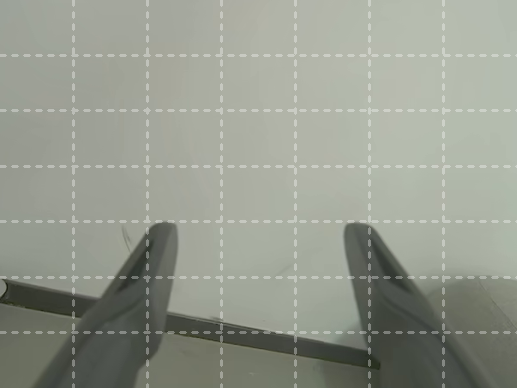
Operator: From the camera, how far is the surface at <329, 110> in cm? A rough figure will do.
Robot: 57 cm
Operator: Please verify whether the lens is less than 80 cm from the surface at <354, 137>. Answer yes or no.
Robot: yes
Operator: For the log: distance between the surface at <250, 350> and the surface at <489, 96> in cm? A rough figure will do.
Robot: 58 cm
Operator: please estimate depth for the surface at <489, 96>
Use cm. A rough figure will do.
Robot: 58 cm
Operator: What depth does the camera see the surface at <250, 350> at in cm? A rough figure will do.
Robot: 79 cm
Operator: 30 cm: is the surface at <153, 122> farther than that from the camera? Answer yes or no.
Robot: yes
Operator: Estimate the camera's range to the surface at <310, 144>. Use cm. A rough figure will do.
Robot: 59 cm
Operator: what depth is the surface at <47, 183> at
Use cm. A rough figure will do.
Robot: 57 cm
